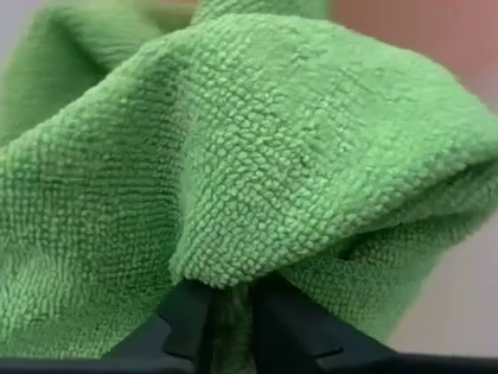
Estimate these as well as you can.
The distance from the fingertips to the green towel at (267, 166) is 45 mm.
